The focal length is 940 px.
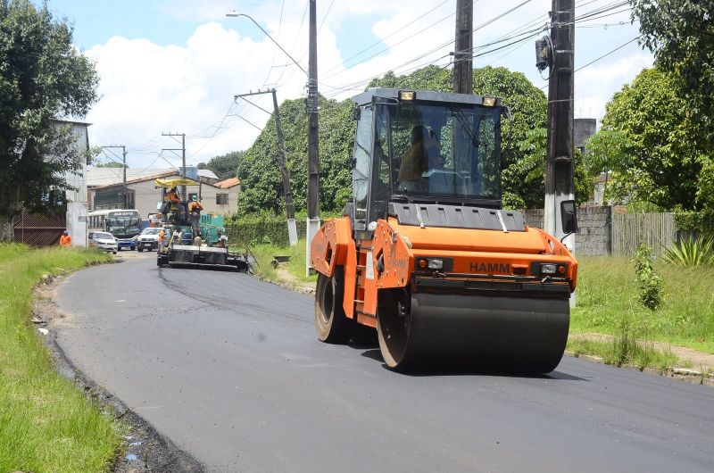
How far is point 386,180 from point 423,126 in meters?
0.82

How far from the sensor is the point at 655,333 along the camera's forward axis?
14859mm

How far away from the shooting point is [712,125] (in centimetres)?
1688

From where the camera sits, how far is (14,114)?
37.7 meters

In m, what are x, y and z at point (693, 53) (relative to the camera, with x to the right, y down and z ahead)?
(5.75, -3.14, 16.02)

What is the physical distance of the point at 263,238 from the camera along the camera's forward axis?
5694 centimetres

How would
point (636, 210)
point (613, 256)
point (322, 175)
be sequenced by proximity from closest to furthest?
point (613, 256), point (636, 210), point (322, 175)

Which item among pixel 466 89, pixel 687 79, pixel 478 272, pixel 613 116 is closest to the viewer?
pixel 478 272

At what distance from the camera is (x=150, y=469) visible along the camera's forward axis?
22.4 feet

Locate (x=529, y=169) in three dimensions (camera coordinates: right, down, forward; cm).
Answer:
(691, -269, 3744)

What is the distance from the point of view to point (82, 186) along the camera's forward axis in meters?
59.4

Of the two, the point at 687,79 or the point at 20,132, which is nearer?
the point at 687,79

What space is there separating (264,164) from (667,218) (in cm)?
4785

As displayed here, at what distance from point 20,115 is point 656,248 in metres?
26.2

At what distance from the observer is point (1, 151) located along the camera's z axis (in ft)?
125

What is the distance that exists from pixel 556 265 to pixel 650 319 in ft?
21.1

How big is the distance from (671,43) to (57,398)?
11.8 metres

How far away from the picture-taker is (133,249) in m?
72.8

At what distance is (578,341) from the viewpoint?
14.1 metres

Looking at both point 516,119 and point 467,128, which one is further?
point 516,119

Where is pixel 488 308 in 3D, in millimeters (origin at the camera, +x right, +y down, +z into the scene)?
(1403, 766, 9977)

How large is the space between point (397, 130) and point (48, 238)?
4712 cm
